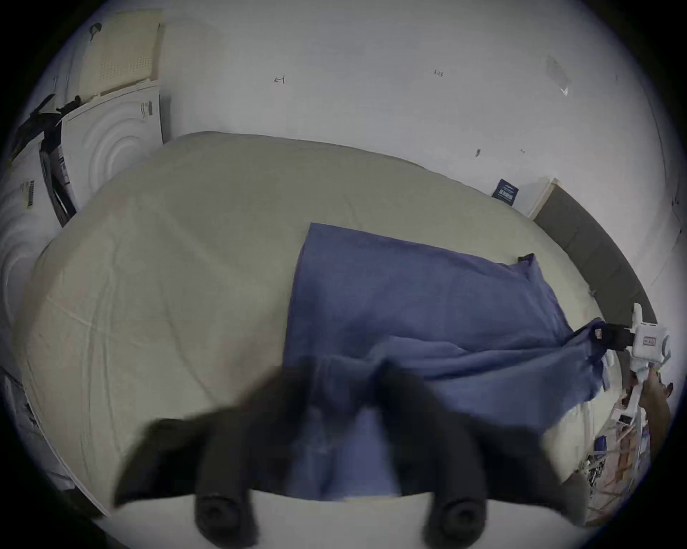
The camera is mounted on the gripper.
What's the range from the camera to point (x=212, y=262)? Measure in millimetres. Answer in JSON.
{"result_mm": 220}

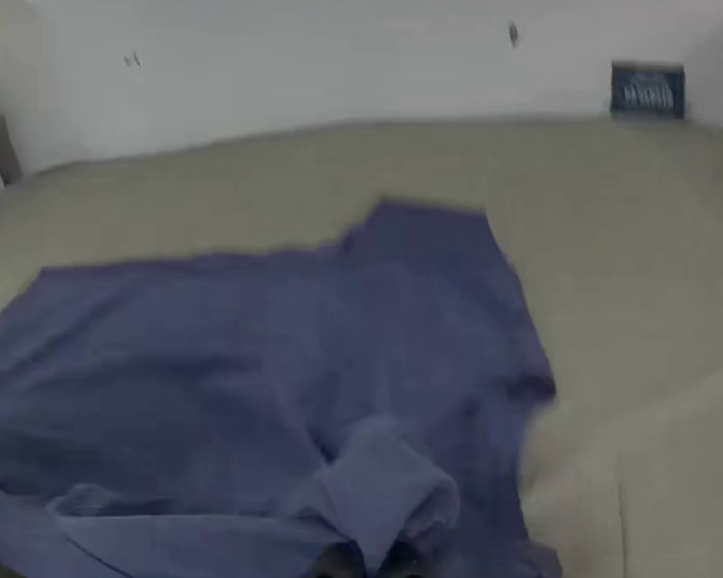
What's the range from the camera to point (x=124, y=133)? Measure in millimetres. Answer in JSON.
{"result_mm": 1293}

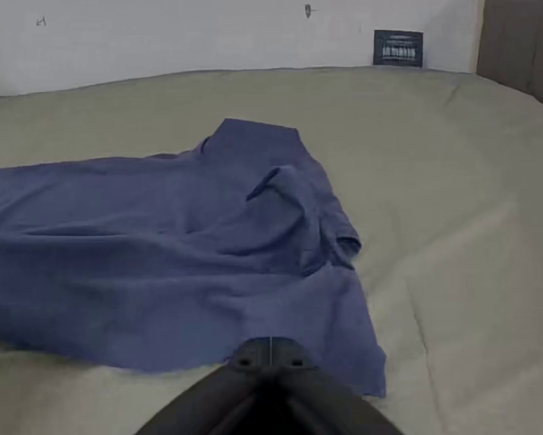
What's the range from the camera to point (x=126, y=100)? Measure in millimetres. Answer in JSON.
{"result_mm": 824}

